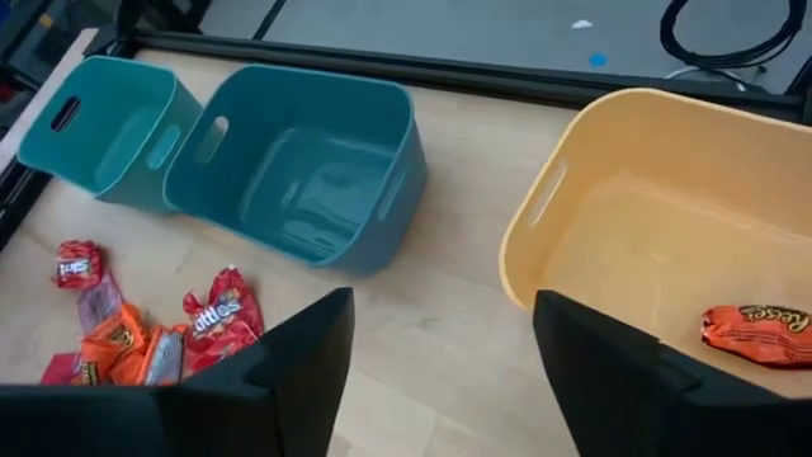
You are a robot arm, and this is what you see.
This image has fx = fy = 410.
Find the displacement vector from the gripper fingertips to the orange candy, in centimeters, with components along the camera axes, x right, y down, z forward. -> (16.7, 3.3, 9.7)
